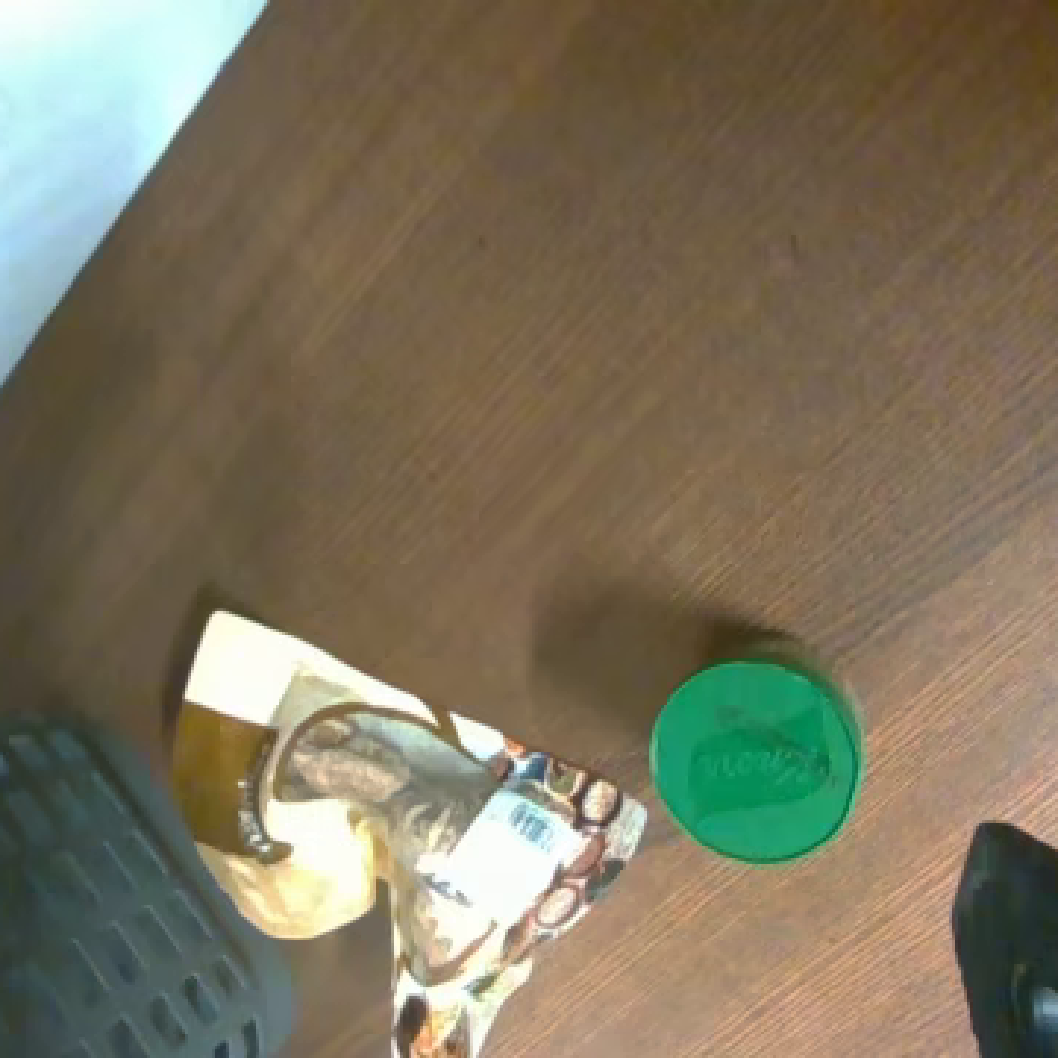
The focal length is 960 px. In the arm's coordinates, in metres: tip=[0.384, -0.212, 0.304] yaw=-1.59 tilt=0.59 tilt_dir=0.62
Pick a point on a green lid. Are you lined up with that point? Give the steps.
Green lid: at (756, 747)
Where the gripper would land: (737, 657)
Gap right in the picture ≈ 0.007 m
Gap up in the picture ≈ -0.028 m
Picture right, in the arm's axes = (cos(yaw), sin(yaw)) = (cos(-1.59), sin(-1.59)) = (-0.019, -1.000)
Picture up, in the arm's axes = (-sin(yaw), cos(yaw)) = (1.000, -0.019)
Move = gap right × picture right + gap up × picture up = 0.007 × (-0.019, -1.000) + (-0.028) × (1.000, -0.019) = (-0.028, -0.006) m
Target = tip + move = (0.384, -0.212) + (-0.028, -0.006) = (0.356, -0.218) m
Distance to move = √((-0.028)² + (-0.006)²) = 0.029 m
Lined up (within 0.02 m)? 0.029 ≥ 0.02, so no
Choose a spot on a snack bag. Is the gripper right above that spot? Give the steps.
Snack bag: at (345, 789)
Where the gripper would land: (737, 657)
Gap right in the picture ≈ -0.173 m
Gap up in the picture ≈ -0.068 m
Picture right, in the arm's axes = (cos(yaw), sin(yaw)) = (cos(-1.59), sin(-1.59)) = (-0.019, -1.000)
Picture up, in the arm's axes = (-sin(yaw), cos(yaw)) = (1.000, -0.019)
Move = gap right × picture right + gap up × picture up = -0.173 × (-0.019, -1.000) + (-0.068) × (1.000, -0.019) = (-0.065, 0.174) m
Target = tip + move = (0.384, -0.212) + (-0.065, 0.174) = (0.319, -0.038) m
Distance to move = √((-0.065)² + 0.174²) = 0.186 m
Lined up (within 0.02 m)? 0.186 ≥ 0.02, so no
